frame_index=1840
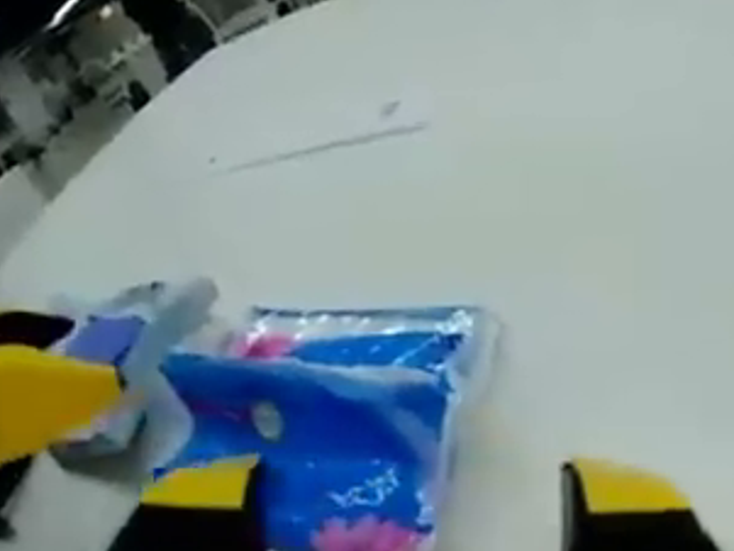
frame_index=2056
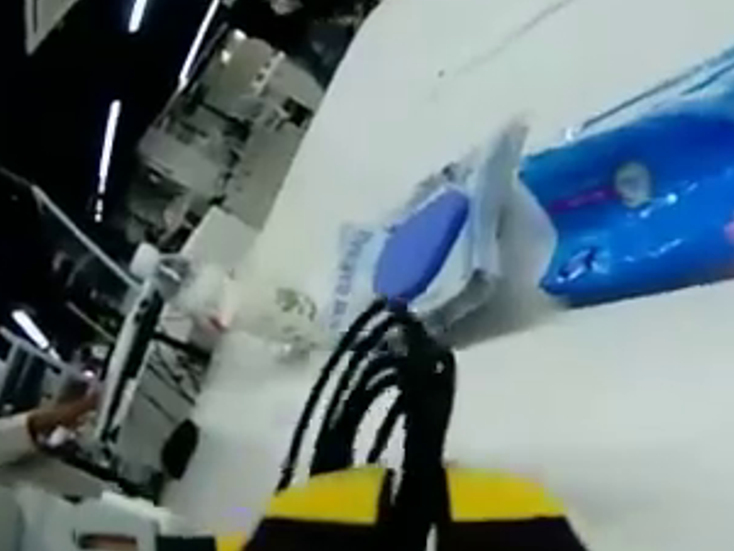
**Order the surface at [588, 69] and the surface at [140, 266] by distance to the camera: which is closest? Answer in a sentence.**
The surface at [588, 69] is closer to the camera.

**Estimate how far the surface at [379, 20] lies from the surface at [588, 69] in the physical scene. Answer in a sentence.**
I get 843 mm.

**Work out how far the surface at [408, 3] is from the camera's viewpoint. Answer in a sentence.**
Its depth is about 856 mm.

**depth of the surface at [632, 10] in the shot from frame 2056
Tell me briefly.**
Approximately 265 mm.

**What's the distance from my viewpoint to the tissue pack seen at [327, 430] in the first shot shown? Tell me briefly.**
182 mm, roughly.

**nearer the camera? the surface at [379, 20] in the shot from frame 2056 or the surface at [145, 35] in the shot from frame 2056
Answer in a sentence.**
The surface at [379, 20] in the shot from frame 2056 sits closer.

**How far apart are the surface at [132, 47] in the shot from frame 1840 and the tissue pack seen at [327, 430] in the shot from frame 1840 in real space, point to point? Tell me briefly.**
About 4751 mm, straight-line.

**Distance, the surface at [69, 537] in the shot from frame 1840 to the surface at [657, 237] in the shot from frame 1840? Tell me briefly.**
Around 327 mm, point to point.

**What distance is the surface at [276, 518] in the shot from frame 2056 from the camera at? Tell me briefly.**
Close to 81 mm.

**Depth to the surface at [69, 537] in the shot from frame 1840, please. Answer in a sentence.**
That's 216 mm.

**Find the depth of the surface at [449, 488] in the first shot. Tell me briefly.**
Roughly 161 mm.

